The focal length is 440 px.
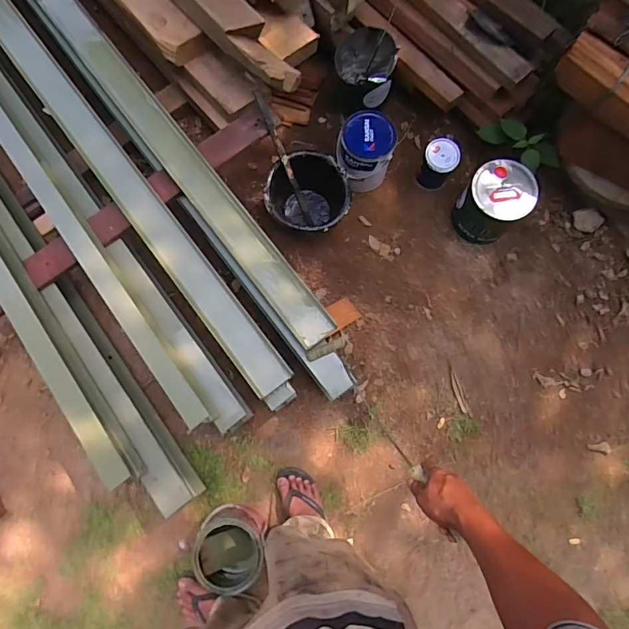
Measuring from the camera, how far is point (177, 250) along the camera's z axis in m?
1.09

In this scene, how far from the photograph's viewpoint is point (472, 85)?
1.35 meters

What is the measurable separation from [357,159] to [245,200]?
39.2cm

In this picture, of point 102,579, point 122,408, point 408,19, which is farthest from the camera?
point 408,19

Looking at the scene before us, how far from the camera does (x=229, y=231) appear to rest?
112.9 cm

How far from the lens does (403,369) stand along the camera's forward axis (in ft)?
4.37

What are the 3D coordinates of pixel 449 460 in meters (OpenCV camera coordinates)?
(0.392, 0.423, 1.278)

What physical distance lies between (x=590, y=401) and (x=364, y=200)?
0.93 meters

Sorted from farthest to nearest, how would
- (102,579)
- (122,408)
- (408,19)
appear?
(408,19) > (102,579) > (122,408)

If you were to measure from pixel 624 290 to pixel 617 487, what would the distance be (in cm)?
59.4

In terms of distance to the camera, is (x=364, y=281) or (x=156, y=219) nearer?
(x=156, y=219)

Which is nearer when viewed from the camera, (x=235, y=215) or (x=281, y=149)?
(x=235, y=215)

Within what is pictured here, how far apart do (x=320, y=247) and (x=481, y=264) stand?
51.5cm

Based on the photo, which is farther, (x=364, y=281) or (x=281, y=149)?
(x=364, y=281)

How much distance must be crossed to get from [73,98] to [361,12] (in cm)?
89.8

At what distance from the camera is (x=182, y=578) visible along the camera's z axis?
119.0cm

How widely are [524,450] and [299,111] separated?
1297mm

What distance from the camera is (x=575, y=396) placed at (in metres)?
1.33

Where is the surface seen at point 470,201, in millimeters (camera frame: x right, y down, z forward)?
(458, -331, 1295)

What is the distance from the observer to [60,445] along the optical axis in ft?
4.20

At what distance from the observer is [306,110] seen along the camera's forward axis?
150.9 cm

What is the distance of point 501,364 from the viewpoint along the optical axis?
1.34 m

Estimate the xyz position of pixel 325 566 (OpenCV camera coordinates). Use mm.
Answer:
(15, 336, 586)
